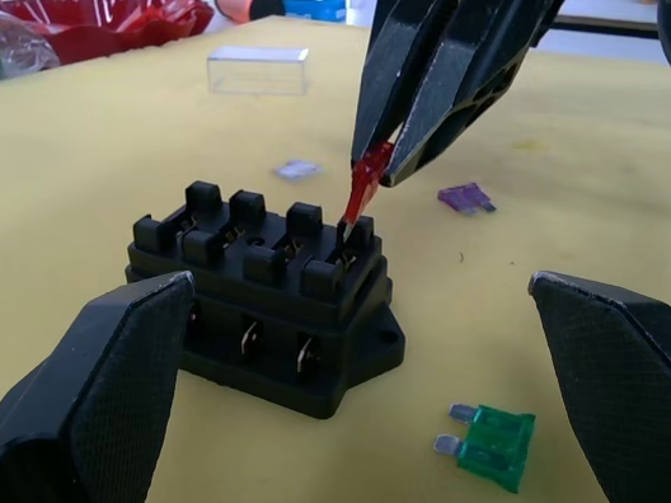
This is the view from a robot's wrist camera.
How far back from the lens is the red fuse @ [359, 187]? 0.115 meters
Need depth of the fuse box @ [263, 313] from the camera. 0.126 meters
What's the straight distance from the spot at pixel [521, 460] over to the red fuse @ [359, 187]? 0.071 meters
The spot at pixel [437, 188] closer than 0.11 meters to the lens? no
camera to the spot at pixel [445, 43] distance pls 0.104 meters
How much more depth does the spot at pixel [521, 460] have than the spot at pixel [93, 361]? 0.049 meters
Tell me: the spot at pixel [294, 155] or the spot at pixel [421, 83], which is nearer the camera? the spot at pixel [421, 83]
